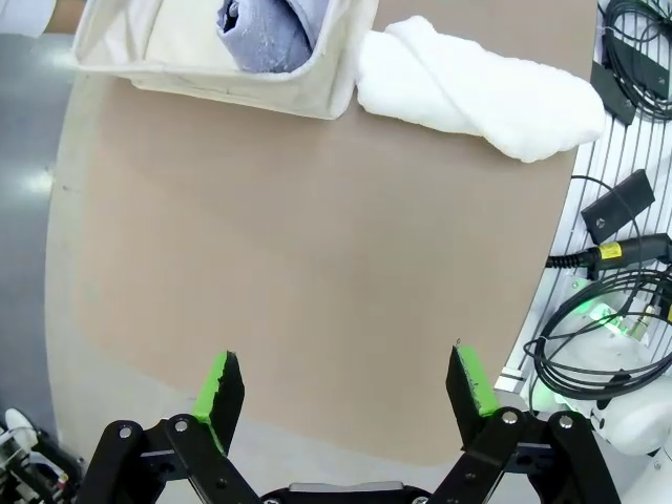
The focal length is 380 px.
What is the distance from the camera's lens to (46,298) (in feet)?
5.06

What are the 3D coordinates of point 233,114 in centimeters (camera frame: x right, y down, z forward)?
(-11.5, -16.0, 40.1)

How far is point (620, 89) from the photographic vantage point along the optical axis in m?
0.45

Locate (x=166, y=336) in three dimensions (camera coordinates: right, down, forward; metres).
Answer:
(-0.224, 0.107, 0.465)

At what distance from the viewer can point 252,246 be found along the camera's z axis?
426mm

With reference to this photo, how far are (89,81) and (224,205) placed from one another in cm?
147.2

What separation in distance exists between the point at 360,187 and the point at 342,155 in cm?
3.9

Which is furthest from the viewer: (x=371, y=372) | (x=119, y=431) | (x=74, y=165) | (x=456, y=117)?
(x=74, y=165)

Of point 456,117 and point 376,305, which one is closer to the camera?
point 456,117

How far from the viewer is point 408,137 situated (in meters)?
0.38

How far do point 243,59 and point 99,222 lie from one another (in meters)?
0.35

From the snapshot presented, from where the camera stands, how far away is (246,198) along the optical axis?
0.42 meters

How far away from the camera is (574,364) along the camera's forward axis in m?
0.46

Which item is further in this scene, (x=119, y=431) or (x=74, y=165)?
(x=74, y=165)

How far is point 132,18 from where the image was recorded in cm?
35.9

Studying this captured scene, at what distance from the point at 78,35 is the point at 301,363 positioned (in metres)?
0.46

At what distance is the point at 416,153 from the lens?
15.22 inches

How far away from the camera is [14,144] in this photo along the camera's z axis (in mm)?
1428

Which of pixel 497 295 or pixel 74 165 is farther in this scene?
pixel 74 165

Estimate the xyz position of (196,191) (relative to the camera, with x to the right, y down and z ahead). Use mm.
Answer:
(-162, -75, 423)

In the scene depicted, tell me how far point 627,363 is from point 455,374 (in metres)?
0.43

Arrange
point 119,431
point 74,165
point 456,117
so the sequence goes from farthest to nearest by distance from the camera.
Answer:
point 74,165 > point 456,117 > point 119,431

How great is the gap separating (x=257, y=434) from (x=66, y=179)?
1.42m
